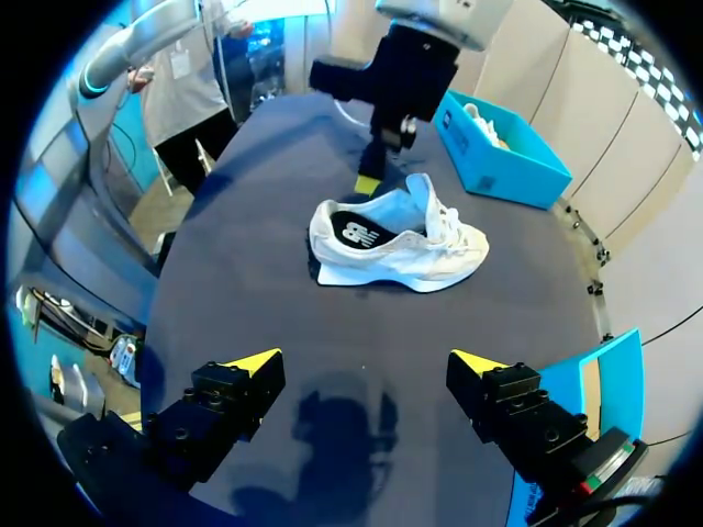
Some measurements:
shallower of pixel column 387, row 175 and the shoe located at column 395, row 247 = shoe located at column 395, row 247
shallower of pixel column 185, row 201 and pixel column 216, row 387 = pixel column 216, row 387
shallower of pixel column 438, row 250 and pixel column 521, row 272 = pixel column 438, row 250
